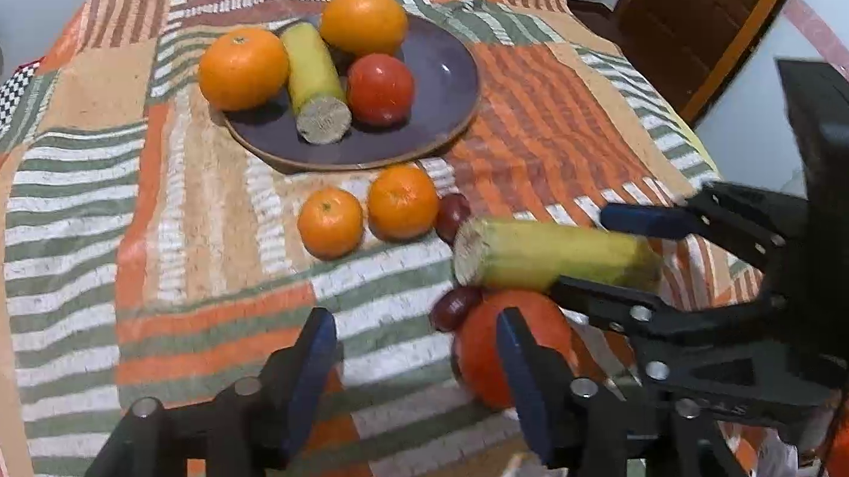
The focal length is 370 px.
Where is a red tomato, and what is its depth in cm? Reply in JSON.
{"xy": [378, 80], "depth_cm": 21.5}
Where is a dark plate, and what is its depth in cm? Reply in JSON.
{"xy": [438, 59], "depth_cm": 27.9}
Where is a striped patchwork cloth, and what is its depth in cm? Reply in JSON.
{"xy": [119, 256], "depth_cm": 16.8}
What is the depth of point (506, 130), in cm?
25.2
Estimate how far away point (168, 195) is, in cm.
19.8
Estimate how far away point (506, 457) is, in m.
0.130
